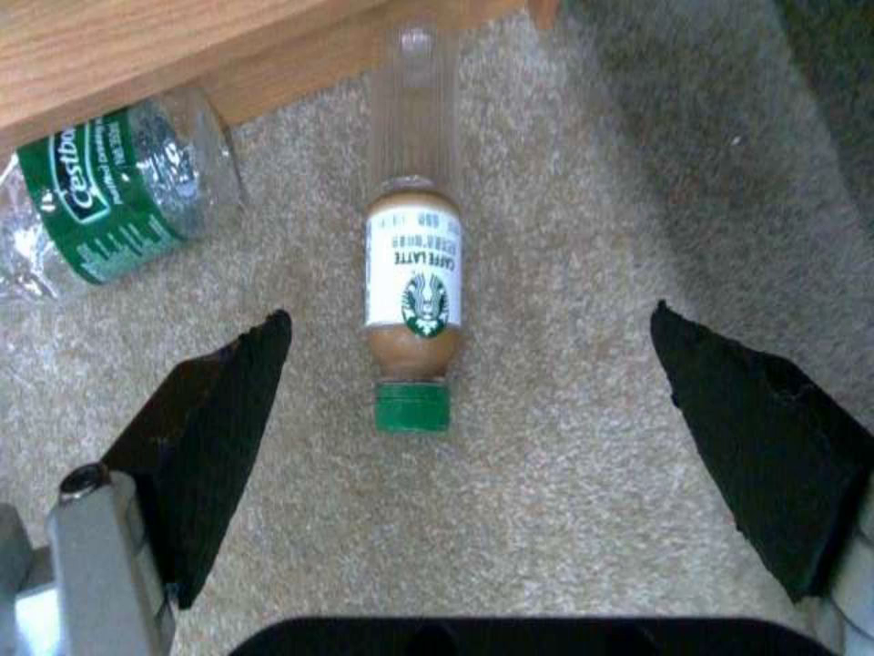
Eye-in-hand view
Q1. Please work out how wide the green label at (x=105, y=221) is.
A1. approx. 53 mm

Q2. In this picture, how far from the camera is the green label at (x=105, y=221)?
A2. approx. 223 mm

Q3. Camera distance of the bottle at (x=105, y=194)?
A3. approx. 218 mm

